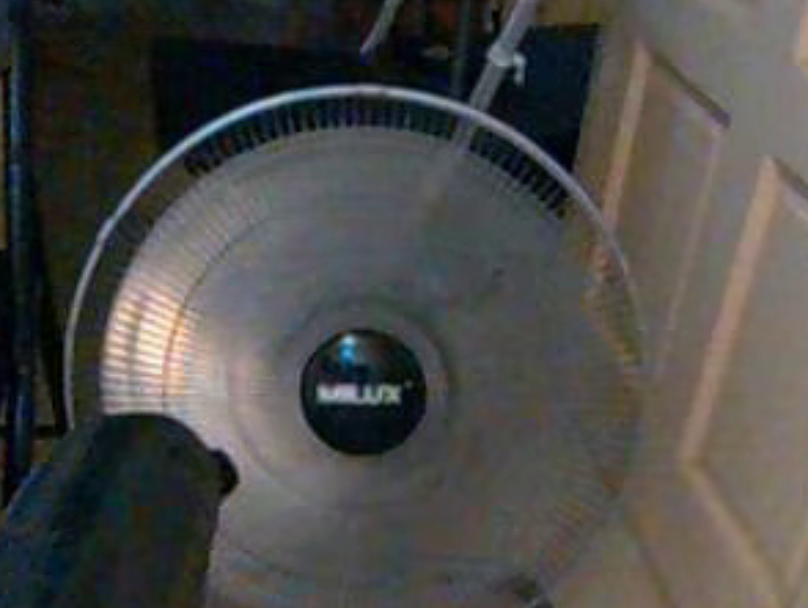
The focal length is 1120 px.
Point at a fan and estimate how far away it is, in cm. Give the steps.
Pixel: (358, 284)
Edges: (74, 301), (634, 441)
Size in the image = √((634 - 74)² + (441 - 301)²) = 577 px
True size ≈ 43.5 cm
Distance = focal length × true size / size in the image = 1120 × 43.5 / 577 = 84.4 cm
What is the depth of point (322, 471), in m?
0.824
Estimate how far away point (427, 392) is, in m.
0.815
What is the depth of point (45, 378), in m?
0.836
